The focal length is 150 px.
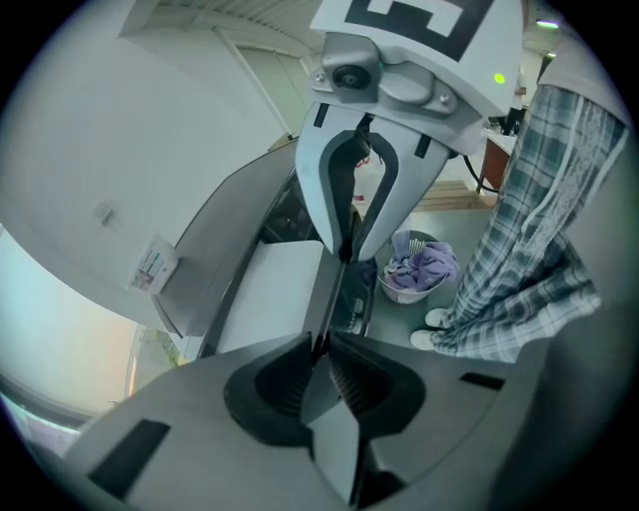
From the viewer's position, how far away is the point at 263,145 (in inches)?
51.53

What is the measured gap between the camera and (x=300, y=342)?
89 mm

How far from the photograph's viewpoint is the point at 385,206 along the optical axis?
0.307 ft

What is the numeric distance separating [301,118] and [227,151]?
200.2cm

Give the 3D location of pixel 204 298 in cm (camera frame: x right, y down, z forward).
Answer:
(-16.2, 5.9, 18.2)

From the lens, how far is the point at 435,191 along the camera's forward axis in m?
1.113

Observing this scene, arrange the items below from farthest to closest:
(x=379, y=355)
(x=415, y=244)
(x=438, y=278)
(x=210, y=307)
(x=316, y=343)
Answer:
(x=415, y=244), (x=438, y=278), (x=210, y=307), (x=316, y=343), (x=379, y=355)

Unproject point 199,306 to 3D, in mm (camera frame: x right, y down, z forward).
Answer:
(-171, 71, 179)

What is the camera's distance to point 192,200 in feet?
2.516

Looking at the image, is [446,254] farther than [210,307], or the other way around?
[446,254]

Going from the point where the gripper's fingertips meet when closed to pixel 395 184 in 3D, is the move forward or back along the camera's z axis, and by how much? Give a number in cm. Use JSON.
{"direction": "back", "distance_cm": 2.6}

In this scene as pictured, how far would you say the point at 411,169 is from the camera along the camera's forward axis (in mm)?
75

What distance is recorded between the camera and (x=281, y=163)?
0.330 metres

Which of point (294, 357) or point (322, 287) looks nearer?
point (294, 357)

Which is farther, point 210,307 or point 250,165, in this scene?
point 250,165

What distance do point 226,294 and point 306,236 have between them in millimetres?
181

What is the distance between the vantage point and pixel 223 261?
0.205 metres

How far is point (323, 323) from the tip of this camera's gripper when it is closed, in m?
0.006

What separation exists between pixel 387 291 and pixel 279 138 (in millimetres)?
2019

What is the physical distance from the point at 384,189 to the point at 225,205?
0.410m

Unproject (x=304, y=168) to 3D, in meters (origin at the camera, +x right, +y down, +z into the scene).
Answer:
(-0.010, -0.067, 0.102)

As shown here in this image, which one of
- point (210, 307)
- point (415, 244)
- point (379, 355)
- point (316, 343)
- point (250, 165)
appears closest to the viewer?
point (379, 355)

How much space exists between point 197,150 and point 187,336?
48.28 inches

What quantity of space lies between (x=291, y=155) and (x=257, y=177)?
0.106m

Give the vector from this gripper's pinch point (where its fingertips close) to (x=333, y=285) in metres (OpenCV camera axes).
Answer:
(0.006, -0.029, 0.016)

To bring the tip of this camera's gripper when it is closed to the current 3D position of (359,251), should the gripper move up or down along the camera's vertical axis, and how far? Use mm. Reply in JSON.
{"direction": "up", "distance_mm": 59}

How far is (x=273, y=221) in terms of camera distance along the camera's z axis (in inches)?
8.90
